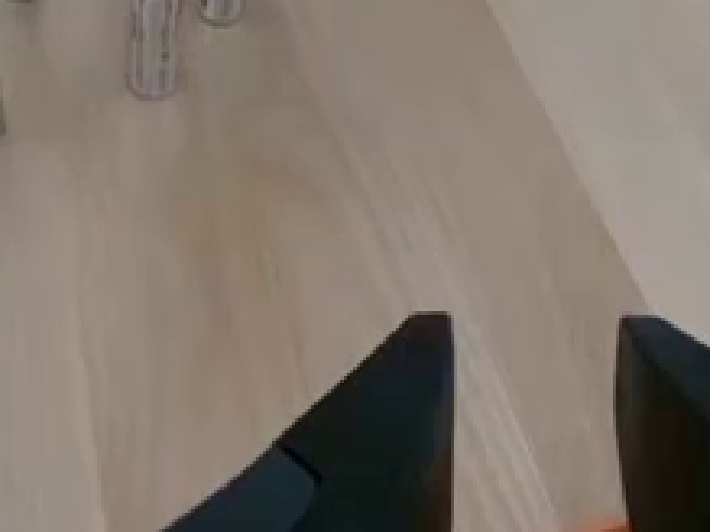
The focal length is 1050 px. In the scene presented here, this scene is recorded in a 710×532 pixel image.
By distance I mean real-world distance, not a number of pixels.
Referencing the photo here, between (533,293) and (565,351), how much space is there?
18 mm

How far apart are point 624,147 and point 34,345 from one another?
172mm

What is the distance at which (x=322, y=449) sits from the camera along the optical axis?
2.91 inches

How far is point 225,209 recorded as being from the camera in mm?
271

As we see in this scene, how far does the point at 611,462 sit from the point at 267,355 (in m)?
0.082

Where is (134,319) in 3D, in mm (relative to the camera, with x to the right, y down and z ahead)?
(-49, 12, 246)

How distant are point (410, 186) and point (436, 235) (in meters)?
0.018

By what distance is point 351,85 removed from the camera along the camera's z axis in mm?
306

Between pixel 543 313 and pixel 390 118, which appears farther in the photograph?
pixel 390 118

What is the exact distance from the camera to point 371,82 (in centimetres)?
30.8

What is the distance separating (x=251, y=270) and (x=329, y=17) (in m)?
0.104

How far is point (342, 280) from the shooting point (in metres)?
0.261

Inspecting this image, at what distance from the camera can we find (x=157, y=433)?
229 millimetres

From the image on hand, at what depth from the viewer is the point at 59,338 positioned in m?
0.241

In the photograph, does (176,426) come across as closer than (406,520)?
No

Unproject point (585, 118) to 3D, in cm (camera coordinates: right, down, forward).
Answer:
(7.0, -4.5, 31.2)

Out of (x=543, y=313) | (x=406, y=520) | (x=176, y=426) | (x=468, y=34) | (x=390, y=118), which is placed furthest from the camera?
(x=468, y=34)

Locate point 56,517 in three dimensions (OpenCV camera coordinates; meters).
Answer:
(-0.058, 0.048, 0.216)

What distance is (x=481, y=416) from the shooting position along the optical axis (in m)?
0.242

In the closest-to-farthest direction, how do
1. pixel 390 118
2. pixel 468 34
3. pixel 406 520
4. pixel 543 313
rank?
pixel 406 520 < pixel 543 313 < pixel 390 118 < pixel 468 34

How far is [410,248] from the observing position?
270 mm

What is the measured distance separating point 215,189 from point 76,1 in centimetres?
8.4

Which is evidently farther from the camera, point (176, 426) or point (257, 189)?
point (257, 189)
